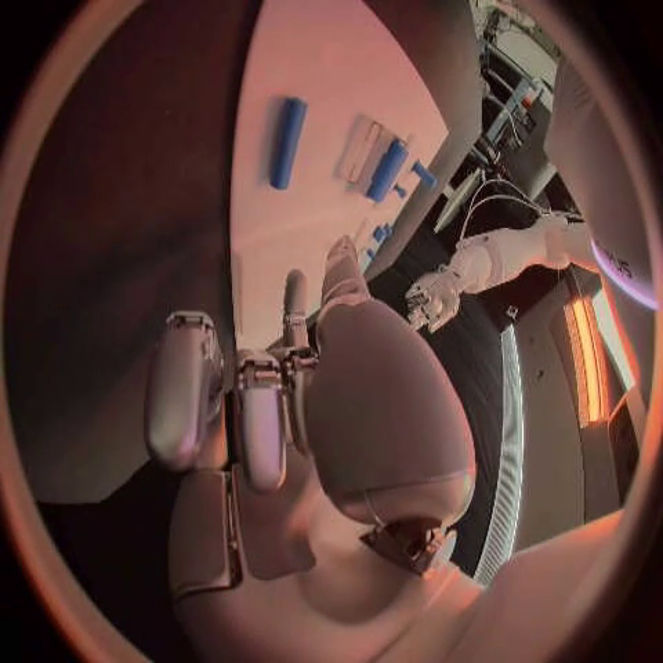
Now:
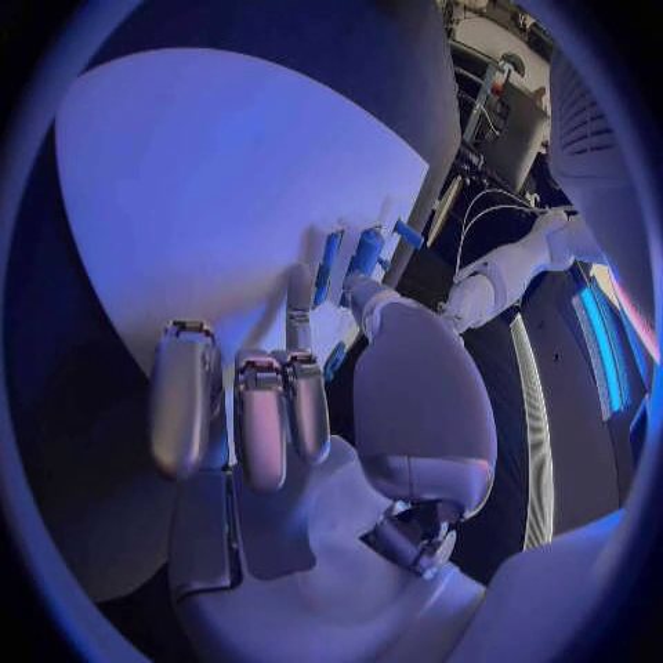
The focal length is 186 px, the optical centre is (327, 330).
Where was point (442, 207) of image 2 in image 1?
[455, 197]
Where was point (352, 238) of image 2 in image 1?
[387, 139]
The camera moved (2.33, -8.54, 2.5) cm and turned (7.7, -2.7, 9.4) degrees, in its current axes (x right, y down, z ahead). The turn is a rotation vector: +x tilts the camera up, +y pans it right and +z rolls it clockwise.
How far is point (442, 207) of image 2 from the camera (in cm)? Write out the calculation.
Same point in image 1: (455, 197)
Lens distortion: too large to triangulate
Depth ≈ 133.7 cm
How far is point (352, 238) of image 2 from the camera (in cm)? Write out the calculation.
Same point in image 1: (387, 139)
Lens distortion: too large to triangulate
Depth ≈ 13.7 cm
